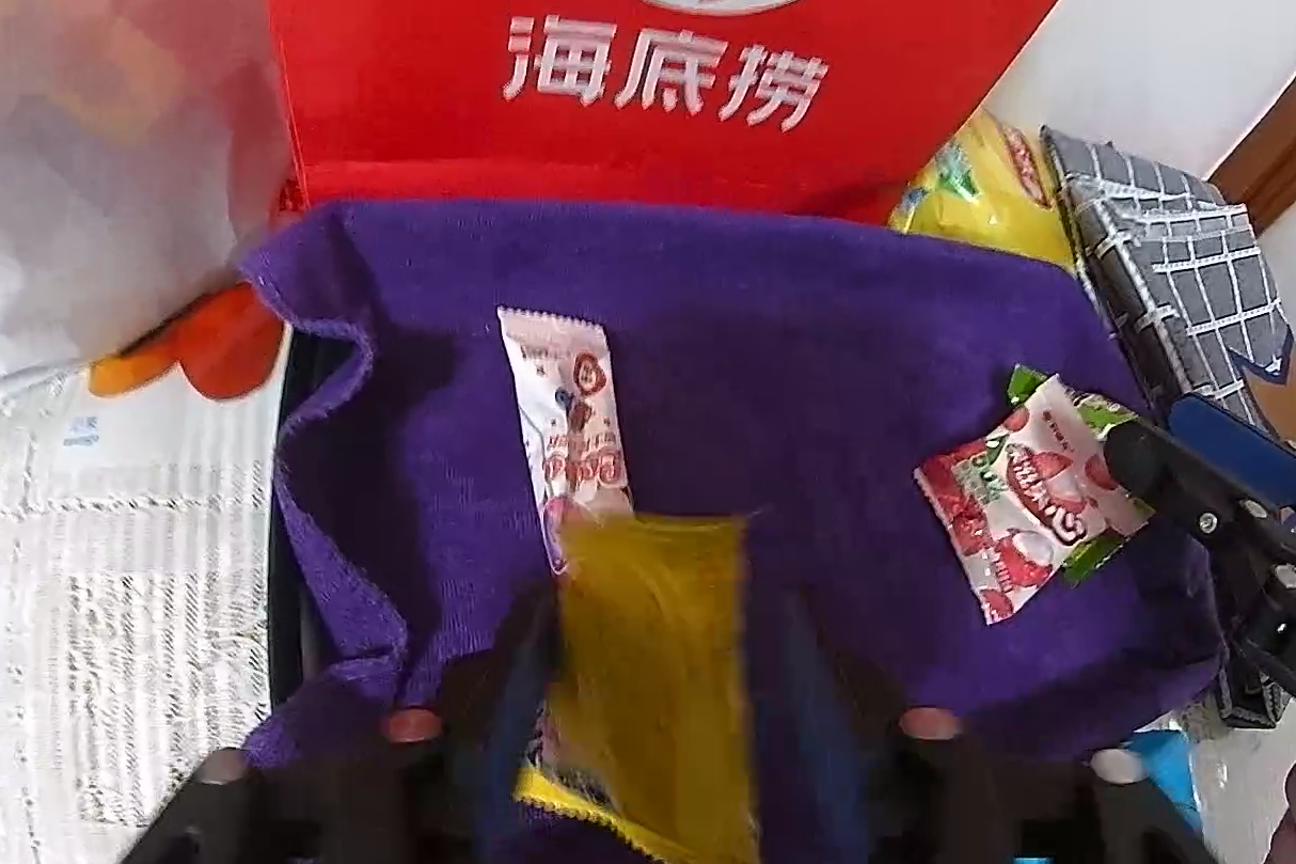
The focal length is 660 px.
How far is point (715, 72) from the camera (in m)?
0.17
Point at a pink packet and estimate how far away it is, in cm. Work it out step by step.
Location: (564, 378)
Opposite edges: (524, 441), (617, 423)
Span in the image = √((617 - 524)² + (441 - 423)²) = 95 px
True span ≈ 2.7 cm
Depth = focal length · true span / span in the image = 660 · 2.7 / 95 = 18.8 cm
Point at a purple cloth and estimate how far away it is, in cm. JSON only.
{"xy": [795, 363], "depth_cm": 23.7}
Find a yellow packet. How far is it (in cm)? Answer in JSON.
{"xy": [641, 749], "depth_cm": 11.3}
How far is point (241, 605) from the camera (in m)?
0.15
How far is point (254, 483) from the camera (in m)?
0.17
